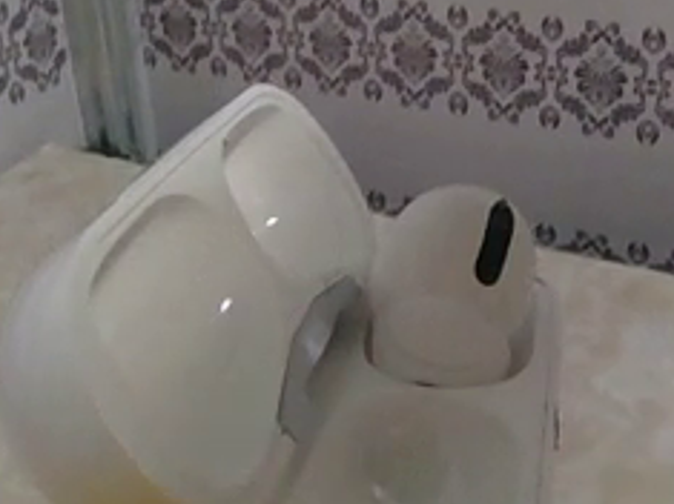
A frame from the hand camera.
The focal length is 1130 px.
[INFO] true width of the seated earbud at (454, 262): 1.5 centimetres
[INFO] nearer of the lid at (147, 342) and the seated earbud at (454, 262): the lid
